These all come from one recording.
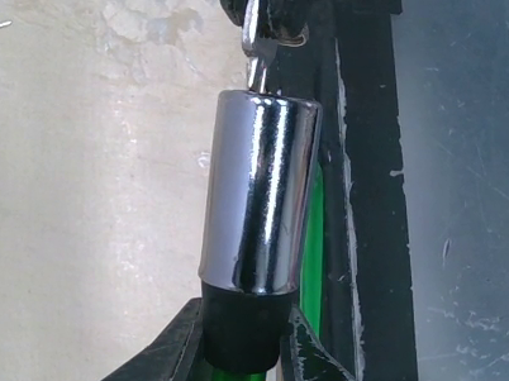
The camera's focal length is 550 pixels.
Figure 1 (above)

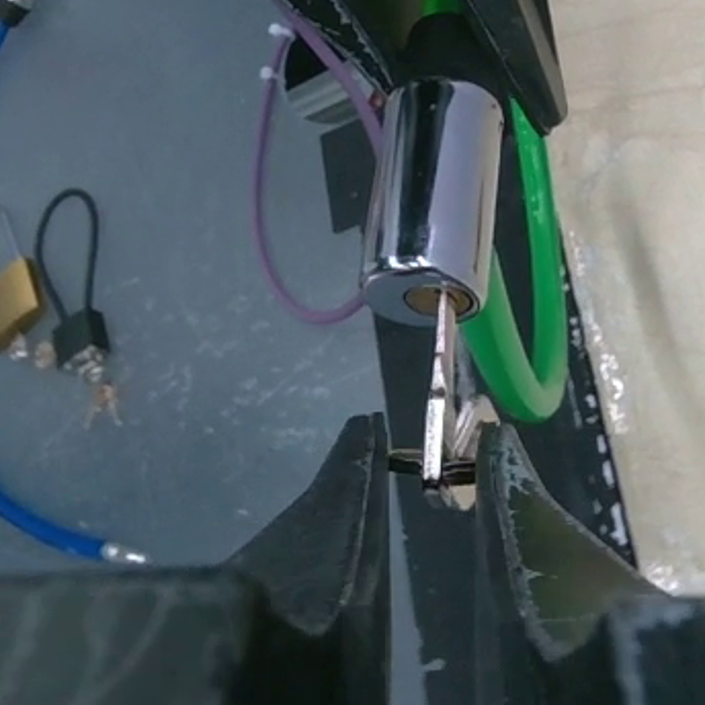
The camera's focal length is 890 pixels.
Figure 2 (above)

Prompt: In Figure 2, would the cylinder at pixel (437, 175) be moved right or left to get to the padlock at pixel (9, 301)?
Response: left

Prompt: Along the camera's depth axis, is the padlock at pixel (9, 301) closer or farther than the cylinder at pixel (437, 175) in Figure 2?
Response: farther

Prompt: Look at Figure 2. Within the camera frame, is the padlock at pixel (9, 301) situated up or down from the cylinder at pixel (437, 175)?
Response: down

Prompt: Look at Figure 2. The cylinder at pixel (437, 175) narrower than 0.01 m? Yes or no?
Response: no

